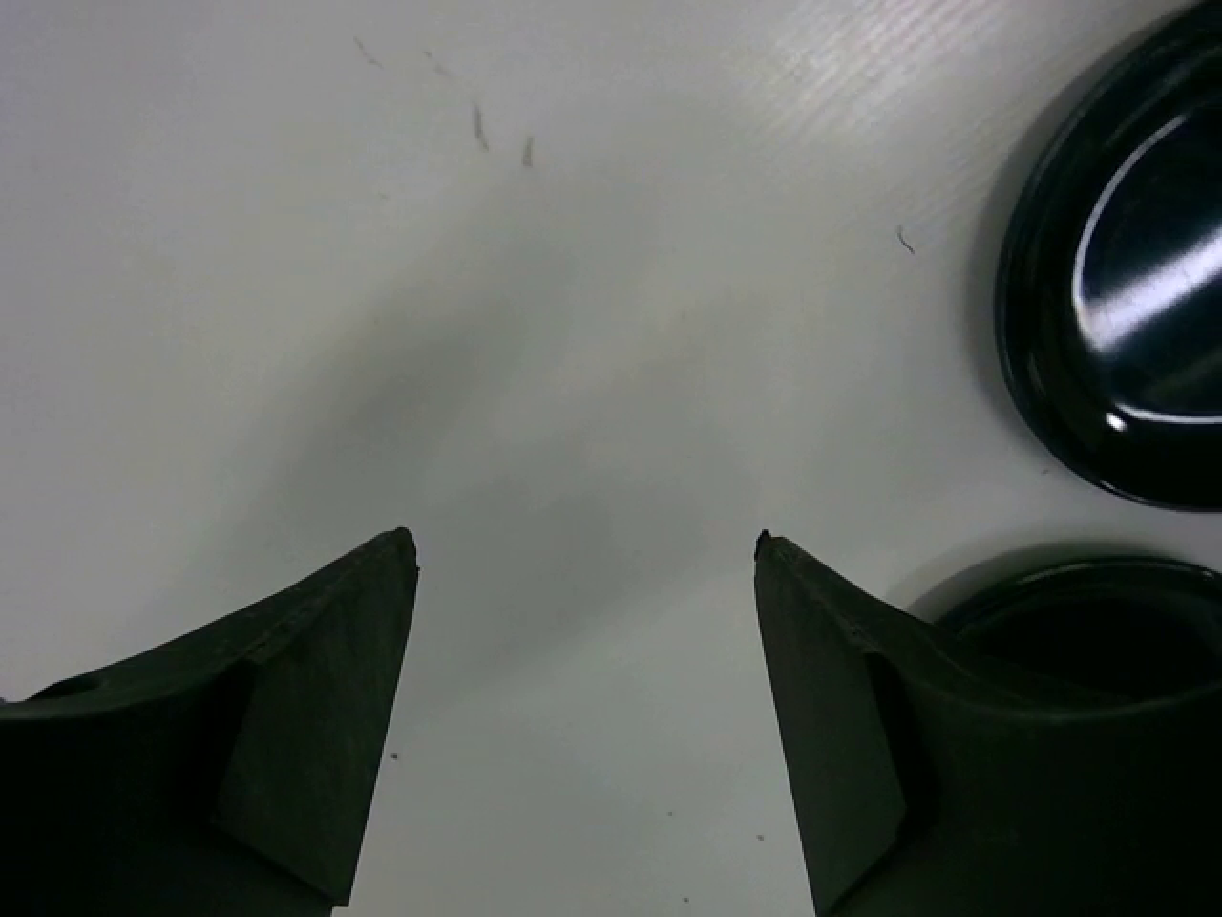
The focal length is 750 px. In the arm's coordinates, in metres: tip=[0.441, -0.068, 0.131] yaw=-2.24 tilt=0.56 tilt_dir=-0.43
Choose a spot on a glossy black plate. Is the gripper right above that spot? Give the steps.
Glossy black plate: at (1110, 281)
Where the gripper would land: (647, 402)
Gap right in the image ≈ 0.140 m
Gap up in the image ≈ 0.042 m
Image right, in the arm's axes = (cos(yaw), sin(yaw)) = (cos(-2.24), sin(-2.24)) = (-0.620, -0.784)
Image up, in the arm's axes = (-sin(yaw), cos(yaw)) = (0.784, -0.620)
Move = gap right * image right + gap up * image up = 0.140 * (-0.620, -0.784) + 0.042 * (0.784, -0.620) = (-0.054, -0.136) m
Target = tip + move = (0.441, -0.068) + (-0.054, -0.136) = (0.387, -0.204) m
Distance to move = sqrt((-0.054)^2 + (-0.136)^2) = 0.146 m
Lined up (within 0.02 m)? 0.146 >= 0.02, so no
